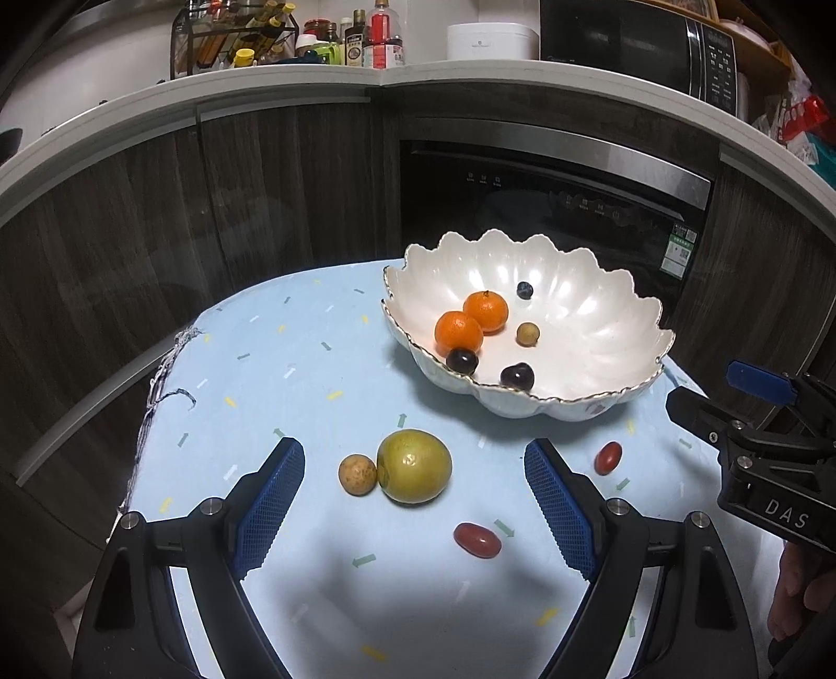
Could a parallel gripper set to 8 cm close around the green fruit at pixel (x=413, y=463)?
Yep.

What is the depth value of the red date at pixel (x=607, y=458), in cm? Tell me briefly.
19.7 cm, roughly.

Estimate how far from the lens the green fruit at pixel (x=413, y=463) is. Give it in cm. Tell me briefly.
Approximately 17.5 cm.

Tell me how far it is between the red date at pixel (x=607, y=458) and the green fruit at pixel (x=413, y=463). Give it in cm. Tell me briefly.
Around 14.7 cm, point to point.

